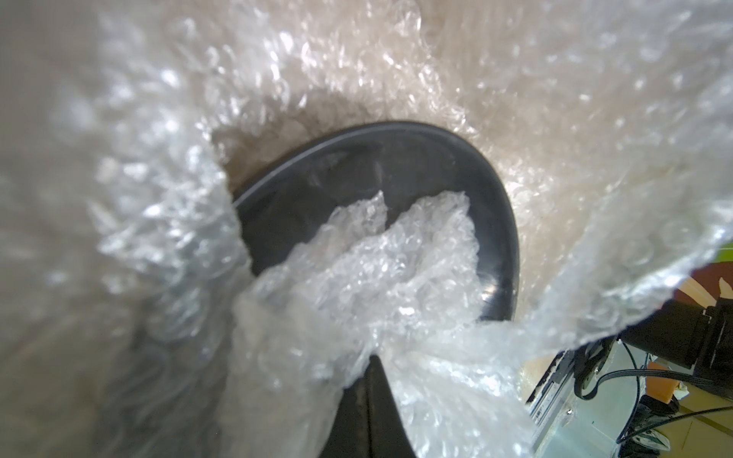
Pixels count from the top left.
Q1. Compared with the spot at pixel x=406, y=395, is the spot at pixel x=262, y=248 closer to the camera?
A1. Yes

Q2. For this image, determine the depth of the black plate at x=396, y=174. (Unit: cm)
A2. 9.2 centimetres

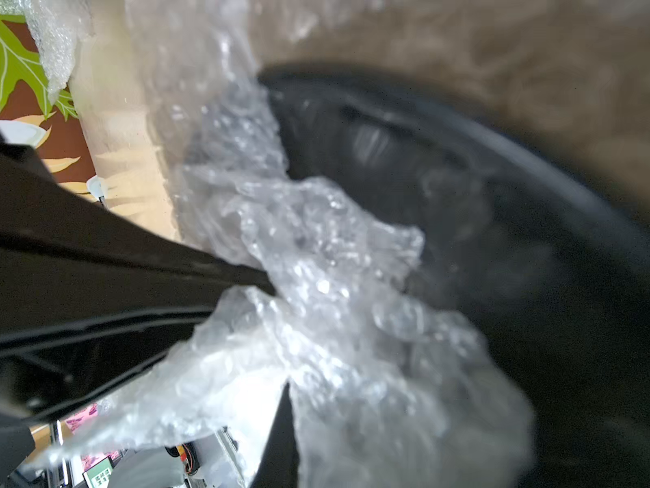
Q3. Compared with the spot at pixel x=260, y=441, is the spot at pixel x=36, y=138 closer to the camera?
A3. No

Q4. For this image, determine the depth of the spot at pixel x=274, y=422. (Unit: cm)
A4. 7.4 centimetres

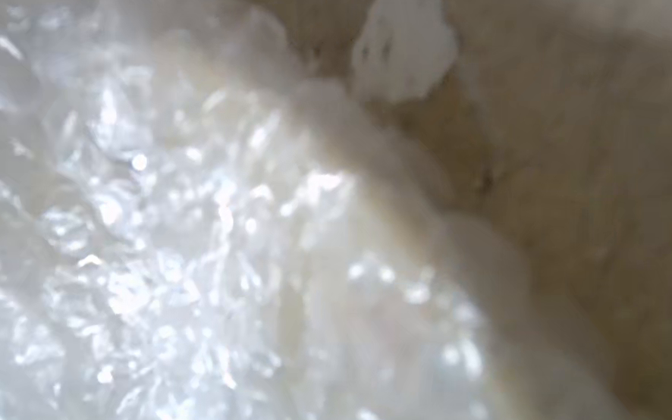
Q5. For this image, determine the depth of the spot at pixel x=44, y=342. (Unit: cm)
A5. 8.0 centimetres

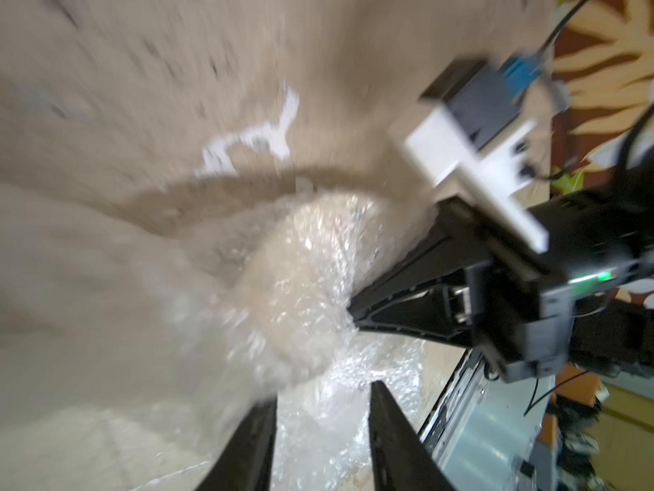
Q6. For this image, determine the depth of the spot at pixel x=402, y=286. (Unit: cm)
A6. 16.4 centimetres

